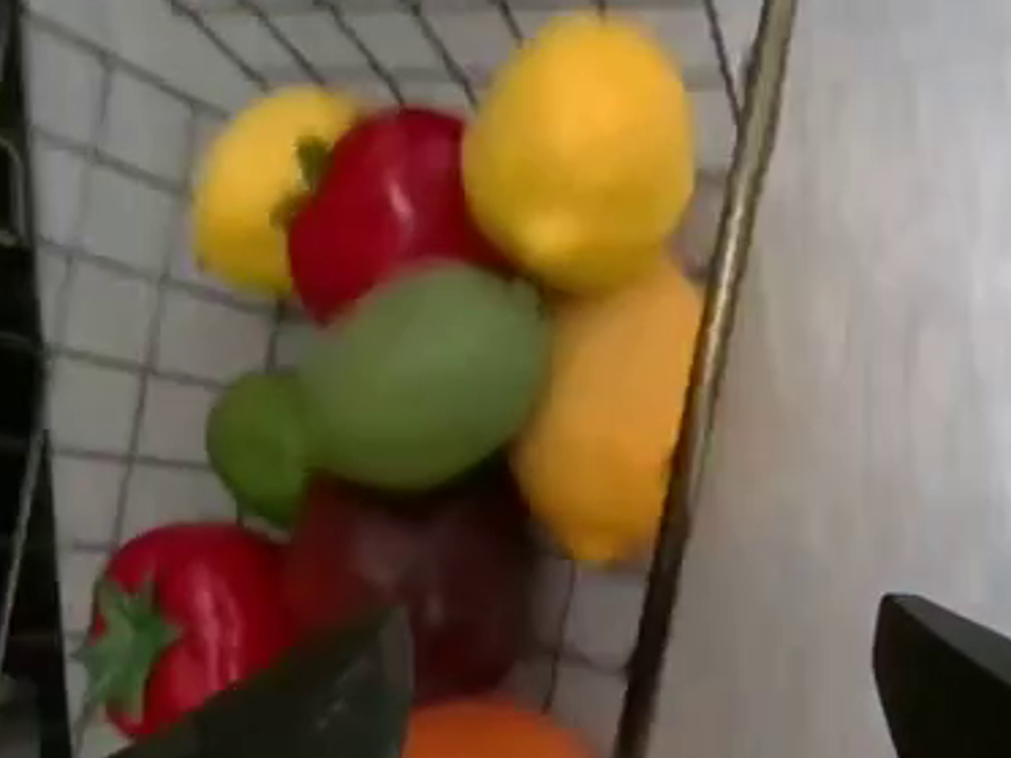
<question>Does the green fruit at x=422, y=373 surpass 8.6 centimeters in width? (Y/N)</question>
<answer>N</answer>
<question>Tell me the distance from the viewpoint to the yellow lemon at x=580, y=158.</question>
<answer>18.2 centimeters</answer>
